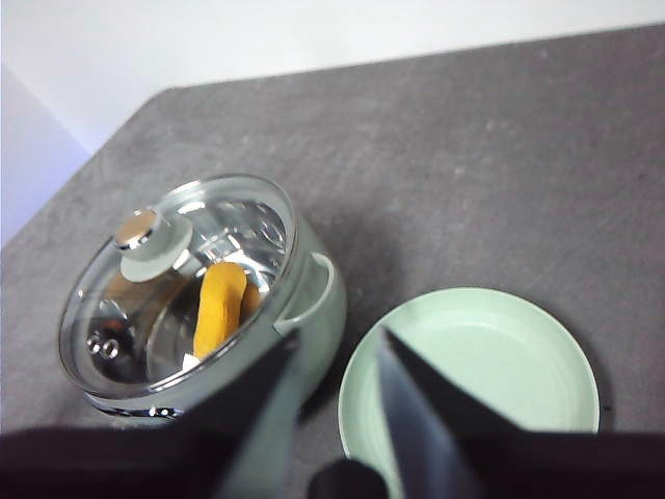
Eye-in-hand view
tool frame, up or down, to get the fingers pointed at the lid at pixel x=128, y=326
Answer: down
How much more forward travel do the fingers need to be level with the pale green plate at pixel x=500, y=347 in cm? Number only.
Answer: 22.6
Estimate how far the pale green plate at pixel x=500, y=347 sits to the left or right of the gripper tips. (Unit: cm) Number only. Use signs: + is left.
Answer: -13.6
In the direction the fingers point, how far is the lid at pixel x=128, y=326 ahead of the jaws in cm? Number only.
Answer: 29.0
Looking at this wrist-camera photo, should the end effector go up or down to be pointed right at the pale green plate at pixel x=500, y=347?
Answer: down
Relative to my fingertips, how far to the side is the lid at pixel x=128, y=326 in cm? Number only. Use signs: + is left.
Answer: +20.9
